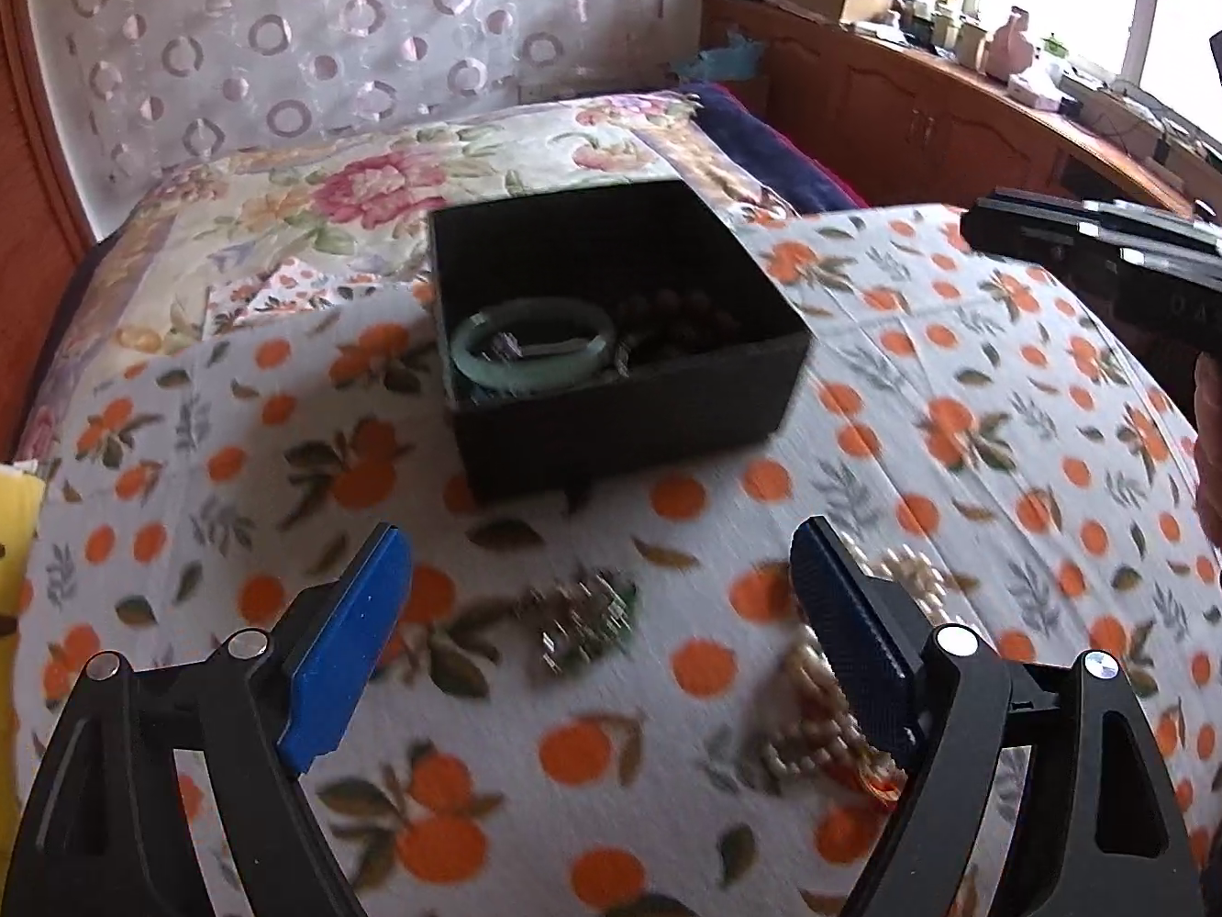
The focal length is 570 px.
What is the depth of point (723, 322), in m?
0.23
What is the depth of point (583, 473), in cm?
20.3
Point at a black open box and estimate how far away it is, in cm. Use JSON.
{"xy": [632, 415], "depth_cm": 18.6}
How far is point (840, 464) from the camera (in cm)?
21.9
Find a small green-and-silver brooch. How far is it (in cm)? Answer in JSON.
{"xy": [582, 612], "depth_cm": 17.5}
